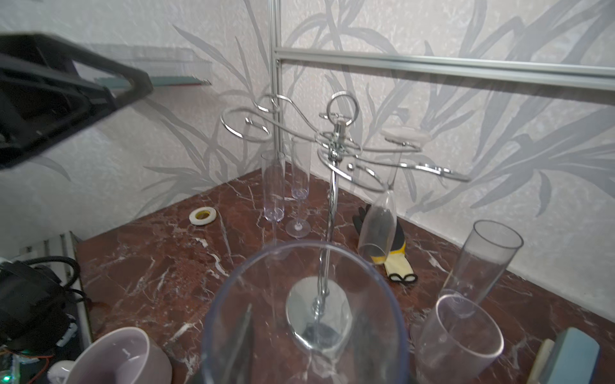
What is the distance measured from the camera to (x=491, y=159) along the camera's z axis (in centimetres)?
49.8

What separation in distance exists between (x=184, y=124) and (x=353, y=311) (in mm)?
760

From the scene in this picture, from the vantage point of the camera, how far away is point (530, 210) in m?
0.481

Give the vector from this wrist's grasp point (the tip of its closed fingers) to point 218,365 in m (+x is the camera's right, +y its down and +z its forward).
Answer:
(-0.023, -0.003, -0.030)

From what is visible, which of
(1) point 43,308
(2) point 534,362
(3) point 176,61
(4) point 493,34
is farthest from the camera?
(3) point 176,61

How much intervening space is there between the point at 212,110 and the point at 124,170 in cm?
31.4

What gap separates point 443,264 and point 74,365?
68.2 cm

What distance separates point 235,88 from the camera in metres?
0.769

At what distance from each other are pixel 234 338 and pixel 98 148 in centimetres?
72.2

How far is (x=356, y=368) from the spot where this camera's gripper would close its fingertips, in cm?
4.3

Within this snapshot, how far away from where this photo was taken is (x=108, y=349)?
30.5 cm

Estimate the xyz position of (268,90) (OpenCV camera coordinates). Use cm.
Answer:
(-12.5, -38.6, 86.5)

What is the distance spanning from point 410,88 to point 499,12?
18.8 cm

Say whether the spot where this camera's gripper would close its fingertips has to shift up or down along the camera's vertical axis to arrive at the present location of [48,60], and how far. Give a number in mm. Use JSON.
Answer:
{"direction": "up", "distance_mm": 145}

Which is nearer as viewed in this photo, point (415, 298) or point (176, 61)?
point (415, 298)

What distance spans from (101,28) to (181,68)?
0.557 ft

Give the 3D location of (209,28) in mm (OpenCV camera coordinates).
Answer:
(-269, -463, 644)

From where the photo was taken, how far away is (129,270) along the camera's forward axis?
1.609 ft

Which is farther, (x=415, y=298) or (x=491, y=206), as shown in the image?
(x=491, y=206)

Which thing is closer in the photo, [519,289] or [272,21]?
[519,289]

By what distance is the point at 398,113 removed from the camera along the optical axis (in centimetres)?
60.3

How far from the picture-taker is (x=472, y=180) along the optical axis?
53.7 centimetres

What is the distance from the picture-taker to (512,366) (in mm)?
358

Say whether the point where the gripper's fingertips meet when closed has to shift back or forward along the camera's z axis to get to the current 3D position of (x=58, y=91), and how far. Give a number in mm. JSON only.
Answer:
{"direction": "forward", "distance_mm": 35}

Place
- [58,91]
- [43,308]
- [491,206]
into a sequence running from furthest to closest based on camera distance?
[491,206], [43,308], [58,91]

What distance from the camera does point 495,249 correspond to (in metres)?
0.241

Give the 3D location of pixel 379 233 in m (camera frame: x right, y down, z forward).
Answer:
(0.141, 0.066, 0.382)
